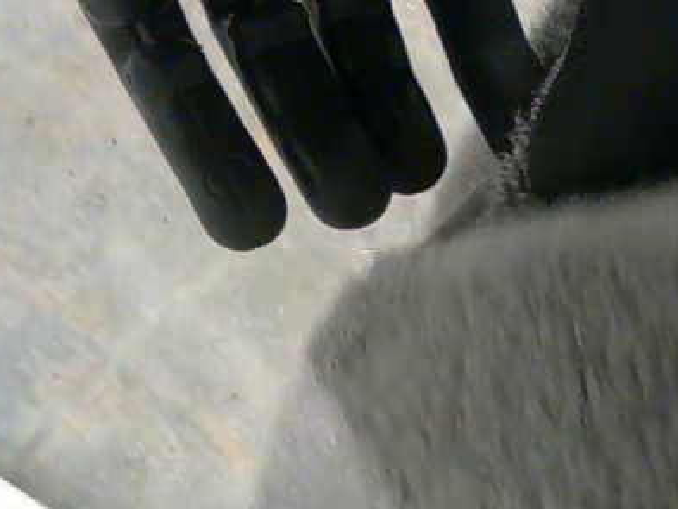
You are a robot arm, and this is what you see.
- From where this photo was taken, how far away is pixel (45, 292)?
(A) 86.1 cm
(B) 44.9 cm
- B
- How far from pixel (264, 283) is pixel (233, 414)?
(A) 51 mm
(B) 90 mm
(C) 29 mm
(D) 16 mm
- B
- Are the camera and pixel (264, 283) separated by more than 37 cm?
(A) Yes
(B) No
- A
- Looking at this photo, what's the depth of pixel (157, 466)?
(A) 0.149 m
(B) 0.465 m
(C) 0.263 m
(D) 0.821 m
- B
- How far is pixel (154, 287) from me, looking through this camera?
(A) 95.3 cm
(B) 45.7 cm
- B
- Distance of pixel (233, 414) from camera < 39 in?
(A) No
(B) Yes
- B
